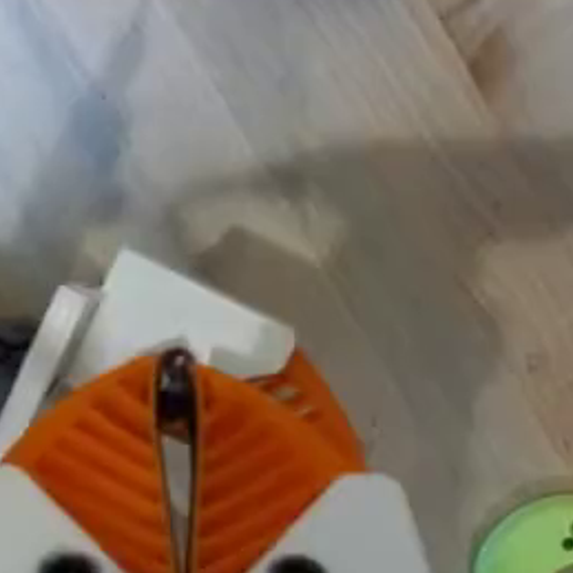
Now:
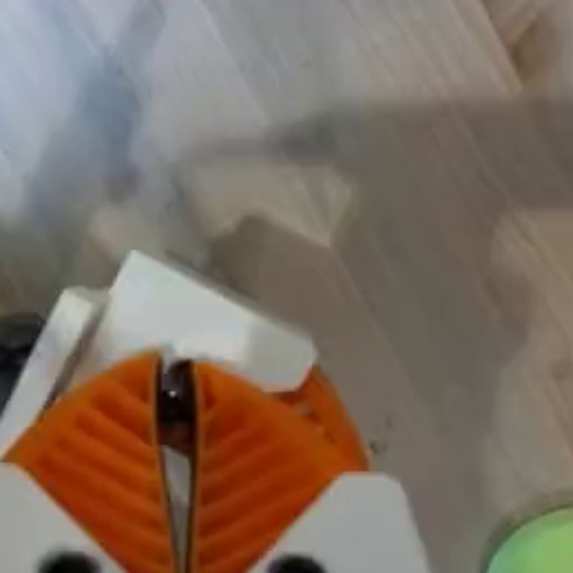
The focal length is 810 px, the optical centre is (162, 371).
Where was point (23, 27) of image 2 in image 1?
[12, 59]
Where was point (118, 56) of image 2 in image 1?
[102, 82]
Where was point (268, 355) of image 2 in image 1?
[252, 343]
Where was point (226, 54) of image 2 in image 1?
[205, 77]
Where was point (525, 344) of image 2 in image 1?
[499, 340]
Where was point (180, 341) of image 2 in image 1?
[170, 334]
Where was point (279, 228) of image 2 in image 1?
[262, 240]
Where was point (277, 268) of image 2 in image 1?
[261, 278]
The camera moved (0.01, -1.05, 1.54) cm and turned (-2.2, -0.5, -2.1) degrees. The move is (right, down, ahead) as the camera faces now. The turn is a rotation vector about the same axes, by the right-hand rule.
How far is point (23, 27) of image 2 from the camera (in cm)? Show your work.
Match in image 1: (12, 59)
Lens distortion: small
Corrected for the turn = (12, 59) rotated by (2.2, 0.5, 2.1) degrees = (29, 18)
Disparity in y = 18 - 27 = -9 px, too small to triangulate
Estimated depth ≈ 36.0 cm
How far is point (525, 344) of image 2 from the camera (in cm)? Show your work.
Match in image 1: (499, 340)
Lens distortion: small
Corrected for the turn = (499, 340) rotated by (2.2, 0.5, 2.1) degrees = (509, 321)
Disparity in y = 321 - 344 = -23 px
Pixels from centre = 321 - 371 = -50 px
Depth = (focal length * move down - pixels from centre * move ahead) / disparity = (810 * (-1.05) - (-50) * 1.54) / (-23) = (-850.5 - (-77)) / (-23) = -773.5 / (-23) = 33.6 cm
